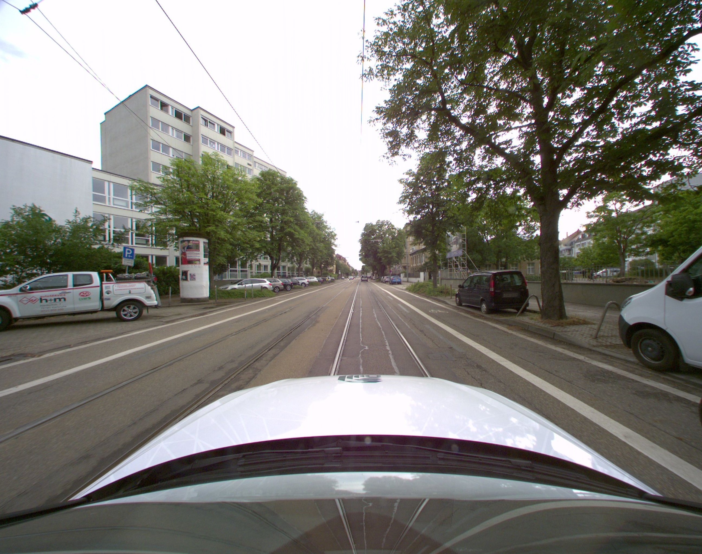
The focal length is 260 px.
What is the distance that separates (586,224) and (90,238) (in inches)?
2186

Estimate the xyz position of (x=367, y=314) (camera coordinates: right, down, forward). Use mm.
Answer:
(461, 1548, 10610)

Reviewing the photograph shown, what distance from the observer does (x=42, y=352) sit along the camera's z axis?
6007mm

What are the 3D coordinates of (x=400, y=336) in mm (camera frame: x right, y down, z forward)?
(1133, 1531, 6679)

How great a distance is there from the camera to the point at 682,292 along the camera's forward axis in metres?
3.98

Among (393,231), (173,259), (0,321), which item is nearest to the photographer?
(0,321)

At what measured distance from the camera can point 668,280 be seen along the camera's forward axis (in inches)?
161

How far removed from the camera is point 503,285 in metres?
10.5

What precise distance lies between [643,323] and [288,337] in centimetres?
728

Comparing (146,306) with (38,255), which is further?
(38,255)

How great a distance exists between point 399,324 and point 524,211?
696 cm

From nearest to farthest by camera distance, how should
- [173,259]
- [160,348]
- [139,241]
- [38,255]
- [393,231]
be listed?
[160,348] < [38,255] < [139,241] < [173,259] < [393,231]

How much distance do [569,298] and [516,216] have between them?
184 inches

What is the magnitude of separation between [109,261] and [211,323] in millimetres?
10403

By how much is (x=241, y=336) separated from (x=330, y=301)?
392 inches

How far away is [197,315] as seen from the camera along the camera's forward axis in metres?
11.8

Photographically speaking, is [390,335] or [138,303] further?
[138,303]

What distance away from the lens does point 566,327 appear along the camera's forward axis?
7.22 metres

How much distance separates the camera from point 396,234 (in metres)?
67.8

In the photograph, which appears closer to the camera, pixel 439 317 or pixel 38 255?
pixel 439 317

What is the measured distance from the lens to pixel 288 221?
1119 inches

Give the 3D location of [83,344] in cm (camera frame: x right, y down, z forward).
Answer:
(-695, 174, 670)

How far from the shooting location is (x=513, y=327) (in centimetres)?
815
